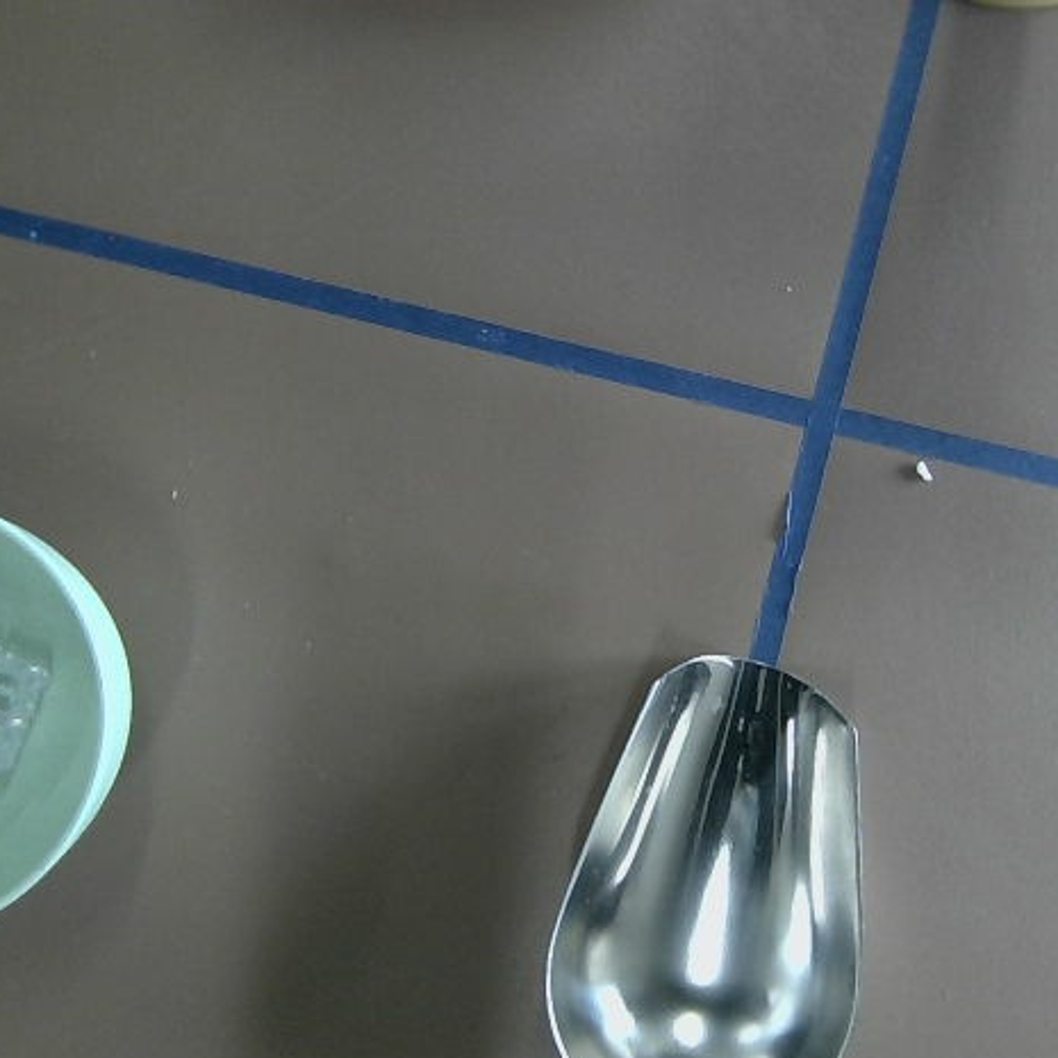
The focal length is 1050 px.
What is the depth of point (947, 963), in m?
0.368
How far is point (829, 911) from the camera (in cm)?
35.1
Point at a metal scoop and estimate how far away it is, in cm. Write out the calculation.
Pixel: (704, 945)
Opposite edges: (574, 873), (858, 873)
Span in pixels = 858 - 574 = 284 px
Actual span ≈ 9.6 cm
Distance = focal length · actual span / span in pixels = 1050 · 9.6 / 284 = 35.5 cm
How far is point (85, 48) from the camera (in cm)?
37.7
